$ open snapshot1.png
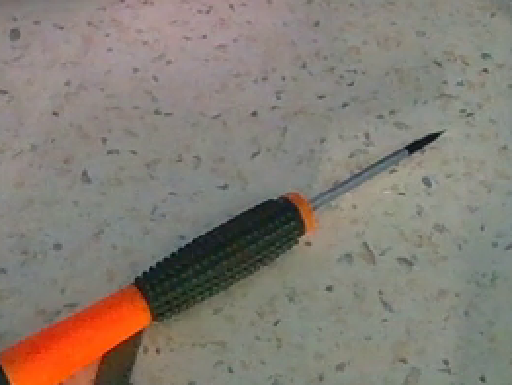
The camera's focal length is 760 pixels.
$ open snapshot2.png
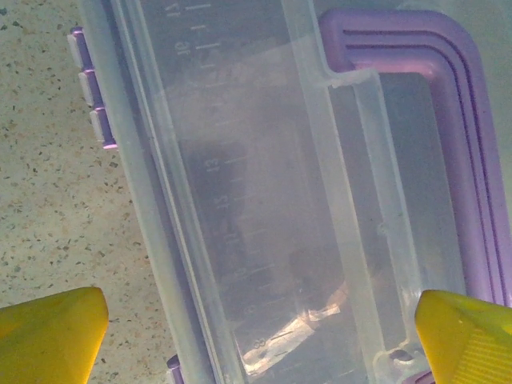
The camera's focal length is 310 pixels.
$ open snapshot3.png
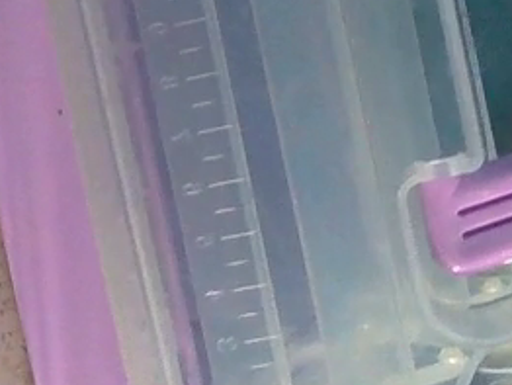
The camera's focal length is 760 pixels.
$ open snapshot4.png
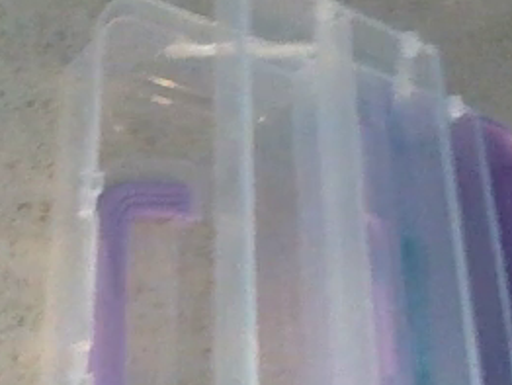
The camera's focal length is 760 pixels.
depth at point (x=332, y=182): 31.6 cm.
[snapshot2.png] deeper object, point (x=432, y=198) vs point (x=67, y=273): Point (x=432, y=198).
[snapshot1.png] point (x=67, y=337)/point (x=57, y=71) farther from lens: Point (x=57, y=71).
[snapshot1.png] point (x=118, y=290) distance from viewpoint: 16.9 cm.
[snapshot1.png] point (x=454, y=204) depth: 20.2 cm.
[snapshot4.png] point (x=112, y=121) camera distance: 39.1 cm.
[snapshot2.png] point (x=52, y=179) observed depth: 18.6 cm.
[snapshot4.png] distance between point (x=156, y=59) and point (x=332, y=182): 15.3 cm.
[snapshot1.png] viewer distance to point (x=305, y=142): 20.9 cm.
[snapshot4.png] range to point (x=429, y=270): 34.4 cm.
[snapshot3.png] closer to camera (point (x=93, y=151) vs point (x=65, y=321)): Point (x=93, y=151).
